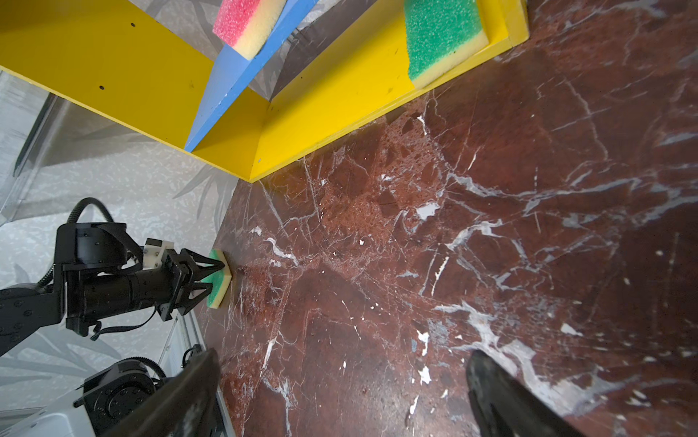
[request] Please estimate how far the blue board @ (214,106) lies ahead of the gripper tips along its pointing axis.
A: 59 centimeters
B: 32 centimeters
C: 111 centimeters
[reply] B
[request] Up-down offset from the TCP line to the blue board, per the wrist camera?
A: up by 7 centimeters
B: down by 7 centimeters
[reply] A
[request] From the jaws, how far left or right is the blue board?
A: right by 17 centimeters
B: left by 17 centimeters
[reply] B
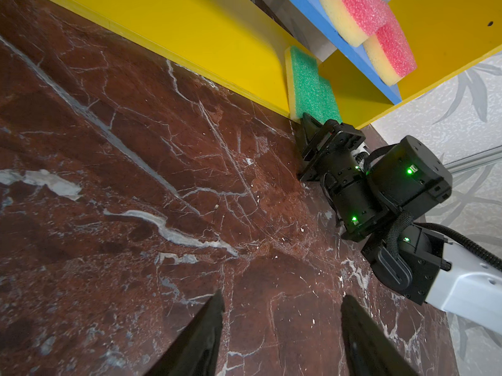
[request] Please estimate how far the blue board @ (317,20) lies ahead of the gripper tips along its pointing axis.
A: 10 centimeters
B: 21 centimeters
[reply] B
[request] Up-down offset from the TCP line to the back green sponge @ (311,93), per the wrist camera?
A: down by 6 centimeters
B: up by 6 centimeters
[reply] B
[request] From the jaws, how far left or right is the back green sponge @ (311,93)?
A: right by 6 centimeters
B: left by 6 centimeters
[reply] A
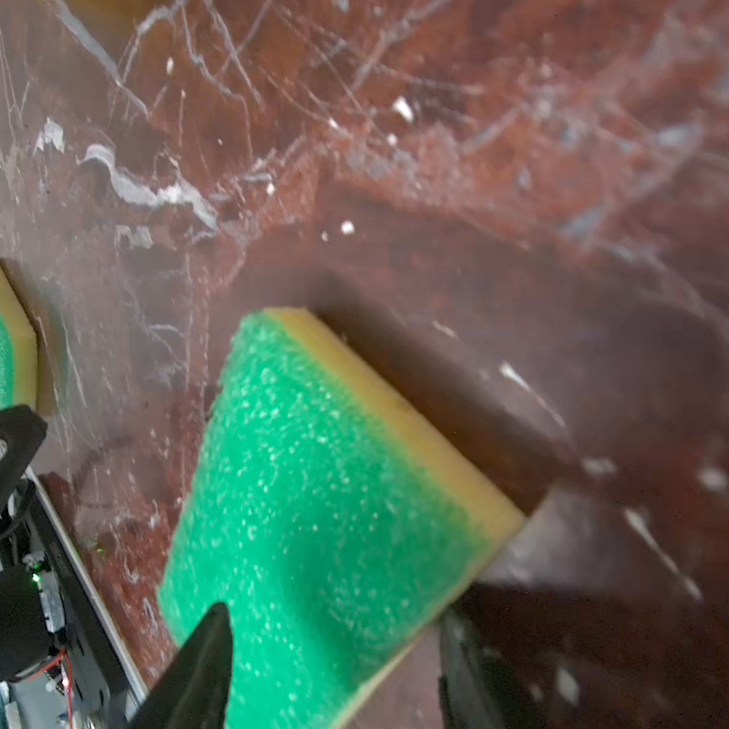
[request] Up-down offset from the TCP line to the sponge @ (343,524), per the wrist camera?
A: down by 2 centimeters
B: up by 2 centimeters
[reply] B
